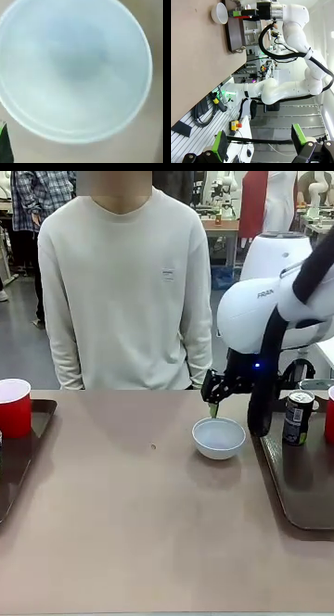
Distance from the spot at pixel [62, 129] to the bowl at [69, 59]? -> Approx. 5.8 centimeters
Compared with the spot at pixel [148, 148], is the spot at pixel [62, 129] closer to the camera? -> Yes
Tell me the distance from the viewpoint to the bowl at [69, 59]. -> Approx. 24.8 centimeters
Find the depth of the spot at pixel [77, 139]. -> Approx. 22.1 centimeters
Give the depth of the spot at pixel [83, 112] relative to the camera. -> Approx. 24.8 centimeters
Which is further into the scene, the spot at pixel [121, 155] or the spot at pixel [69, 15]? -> The spot at pixel [121, 155]
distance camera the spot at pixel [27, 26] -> Approx. 22.8 centimeters
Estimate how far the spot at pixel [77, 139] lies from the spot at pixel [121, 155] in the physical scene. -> Approx. 7.6 centimeters
